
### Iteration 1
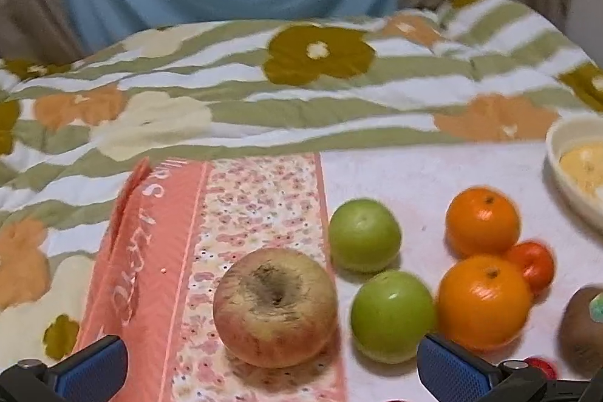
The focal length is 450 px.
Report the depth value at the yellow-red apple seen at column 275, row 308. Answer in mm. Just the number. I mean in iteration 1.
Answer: 242

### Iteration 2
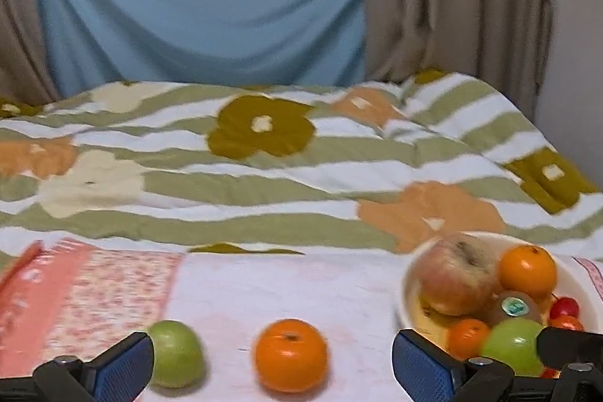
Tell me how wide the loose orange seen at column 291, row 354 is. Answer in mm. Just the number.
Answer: 58
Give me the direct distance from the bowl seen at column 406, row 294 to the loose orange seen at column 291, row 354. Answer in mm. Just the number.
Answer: 124
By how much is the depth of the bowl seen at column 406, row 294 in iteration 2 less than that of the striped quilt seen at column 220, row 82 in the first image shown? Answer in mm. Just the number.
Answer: 602
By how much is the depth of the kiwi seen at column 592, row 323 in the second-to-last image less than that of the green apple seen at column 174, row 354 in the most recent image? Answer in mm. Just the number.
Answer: 101
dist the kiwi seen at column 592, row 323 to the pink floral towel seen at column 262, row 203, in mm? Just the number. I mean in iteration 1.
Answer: 281
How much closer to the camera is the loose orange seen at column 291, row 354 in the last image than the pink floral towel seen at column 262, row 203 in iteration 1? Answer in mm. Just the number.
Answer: 79
